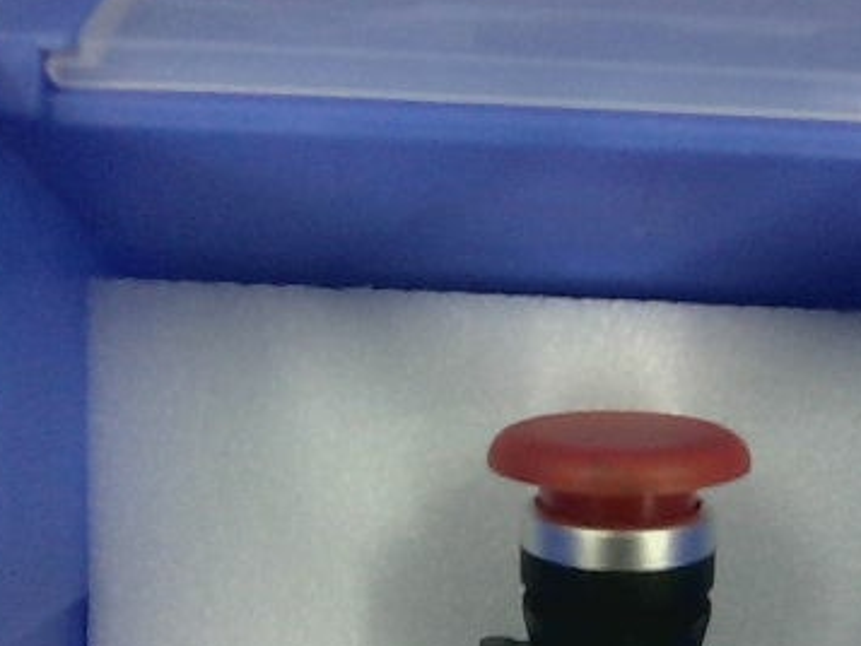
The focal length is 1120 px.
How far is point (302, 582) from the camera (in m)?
0.19
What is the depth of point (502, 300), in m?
0.19
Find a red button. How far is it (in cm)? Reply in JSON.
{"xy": [604, 466], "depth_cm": 15.7}
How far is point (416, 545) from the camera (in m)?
0.19
